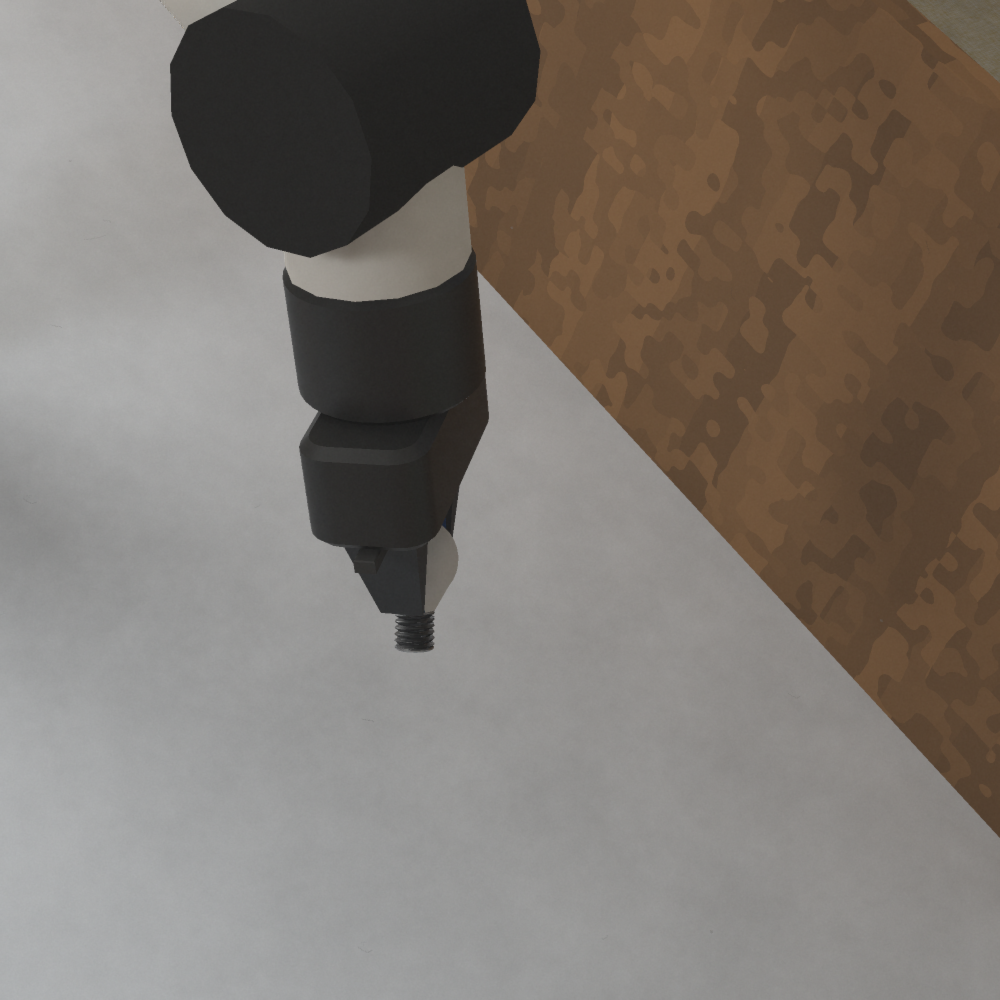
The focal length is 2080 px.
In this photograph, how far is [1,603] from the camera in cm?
106.3

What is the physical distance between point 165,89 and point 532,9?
0.930ft

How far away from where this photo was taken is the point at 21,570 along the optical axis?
1079 millimetres

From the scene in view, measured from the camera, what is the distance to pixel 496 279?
1311 mm

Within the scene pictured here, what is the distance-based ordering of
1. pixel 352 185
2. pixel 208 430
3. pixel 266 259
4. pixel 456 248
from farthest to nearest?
pixel 266 259 > pixel 208 430 > pixel 456 248 > pixel 352 185

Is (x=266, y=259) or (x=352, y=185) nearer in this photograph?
(x=352, y=185)

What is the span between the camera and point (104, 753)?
102.3 cm

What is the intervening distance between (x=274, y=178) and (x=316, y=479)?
0.389ft

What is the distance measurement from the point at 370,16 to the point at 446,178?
72 millimetres

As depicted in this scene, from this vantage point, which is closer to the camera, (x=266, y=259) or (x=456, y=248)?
(x=456, y=248)

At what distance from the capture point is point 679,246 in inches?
46.17

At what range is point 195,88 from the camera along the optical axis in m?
0.726

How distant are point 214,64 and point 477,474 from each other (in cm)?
52.1

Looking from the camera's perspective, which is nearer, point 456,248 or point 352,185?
point 352,185

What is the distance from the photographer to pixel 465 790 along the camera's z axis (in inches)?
42.00

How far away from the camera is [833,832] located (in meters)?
1.114

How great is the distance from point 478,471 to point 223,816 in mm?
286

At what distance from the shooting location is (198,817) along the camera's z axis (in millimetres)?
1014

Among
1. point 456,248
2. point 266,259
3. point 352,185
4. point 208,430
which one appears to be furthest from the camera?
point 266,259

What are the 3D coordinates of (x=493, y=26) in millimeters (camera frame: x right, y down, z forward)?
(-2, -167, 735)

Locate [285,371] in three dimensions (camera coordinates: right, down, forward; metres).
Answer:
(-0.126, -0.075, 1.221)

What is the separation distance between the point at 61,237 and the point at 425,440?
0.537 meters

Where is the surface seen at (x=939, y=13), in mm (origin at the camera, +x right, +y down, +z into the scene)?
(695, -769, 3288)
